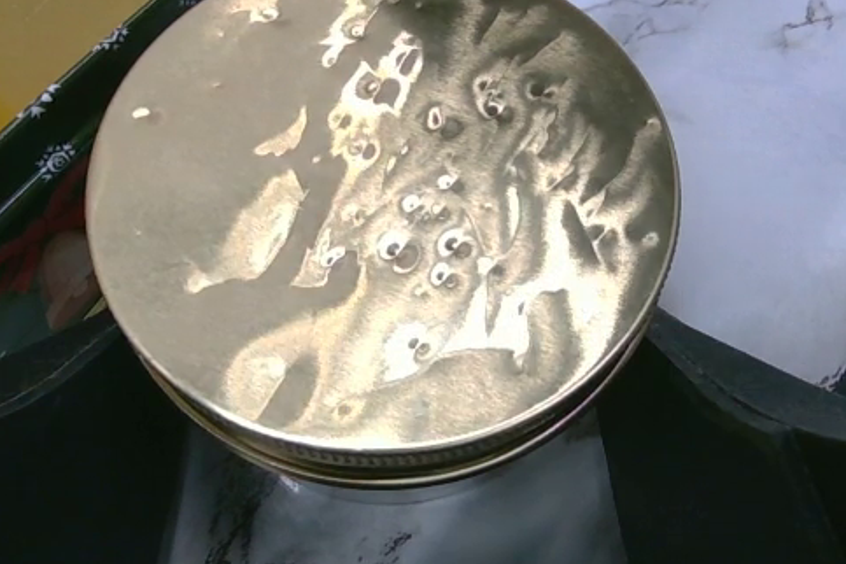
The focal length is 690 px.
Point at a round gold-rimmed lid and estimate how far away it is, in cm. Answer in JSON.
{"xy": [384, 197], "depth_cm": 9.1}
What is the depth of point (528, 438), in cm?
8.4
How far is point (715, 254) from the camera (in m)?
0.164
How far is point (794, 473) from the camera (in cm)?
6.4
